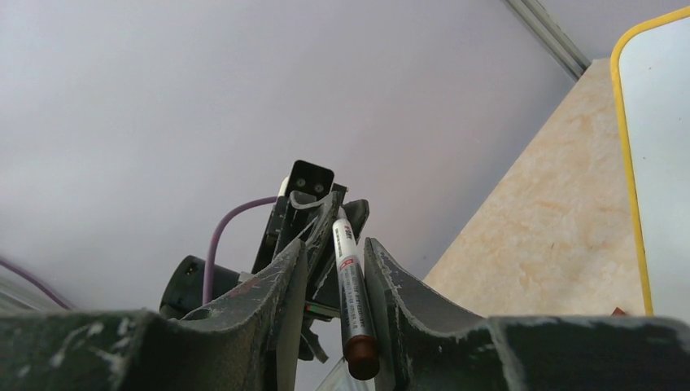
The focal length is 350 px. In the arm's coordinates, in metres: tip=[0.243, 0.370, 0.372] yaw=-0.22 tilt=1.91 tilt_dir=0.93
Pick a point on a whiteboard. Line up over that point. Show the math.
Whiteboard: at (650, 60)
Where the gripper would land: (344, 253)
Offset right in the image ≈ 0.204 m
Offset up in the image ≈ 0.124 m
Image right, in the arm's axes = (cos(yaw), sin(yaw)) = (cos(-0.22), sin(-0.22)) = (0.976, -0.218)
Image up, in the arm's axes = (-sin(yaw), cos(yaw)) = (0.218, 0.976)
Move = offset right * image right + offset up * image up = 0.204 * (0.976, -0.218) + 0.124 * (0.218, 0.976) = (0.226, 0.077) m
New position = tip + move = (0.243, 0.370) + (0.226, 0.077) = (0.469, 0.447) m
Distance to move = sqrt(0.226^2 + 0.077^2) = 0.239 m
Lined up already (within 0.02 m)? 0.239 >= 0.02, so no
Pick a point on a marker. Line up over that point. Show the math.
Marker: at (360, 345)
Where the gripper would land: (344, 253)
Offset right in the image ≈ 0.002 m
Offset up in the image ≈ -0.053 m
Image right, in the arm's axes = (cos(yaw), sin(yaw)) = (cos(-0.22), sin(-0.22)) = (0.976, -0.218)
Image up, in the arm's axes = (-sin(yaw), cos(yaw)) = (0.218, 0.976)
Move = offset right * image right + offset up * image up = 0.002 * (0.976, -0.218) + (-0.053) * (0.218, 0.976) = (-0.010, -0.052) m
New position = tip + move = (0.243, 0.370) + (-0.010, -0.052) = (0.233, 0.318) m
Distance to move = sqrt((-0.010)^2 + (-0.052)^2) = 0.053 m
Lined up already (within 0.02 m)? 0.053 >= 0.02, so no
